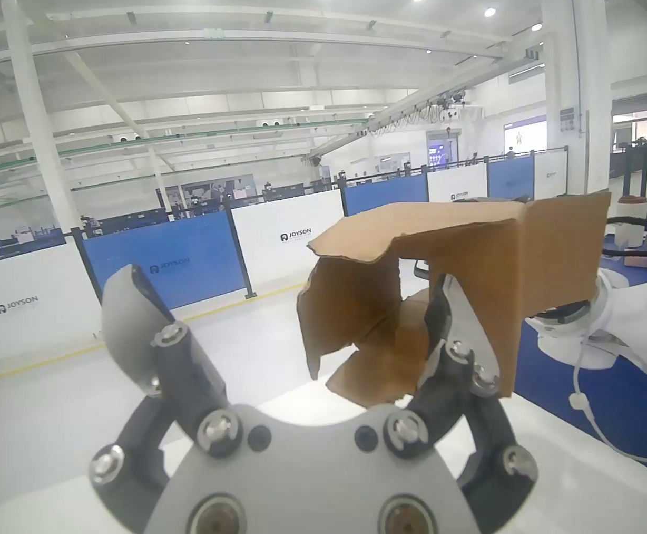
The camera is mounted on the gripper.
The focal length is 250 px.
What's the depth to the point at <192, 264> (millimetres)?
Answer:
2776 mm
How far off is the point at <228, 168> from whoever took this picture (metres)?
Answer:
5.610 m
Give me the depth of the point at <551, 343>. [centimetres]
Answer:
27.3 cm
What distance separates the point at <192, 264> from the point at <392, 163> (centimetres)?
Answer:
551.4 cm
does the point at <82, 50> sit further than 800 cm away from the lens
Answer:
nope
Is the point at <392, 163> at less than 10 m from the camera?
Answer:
yep
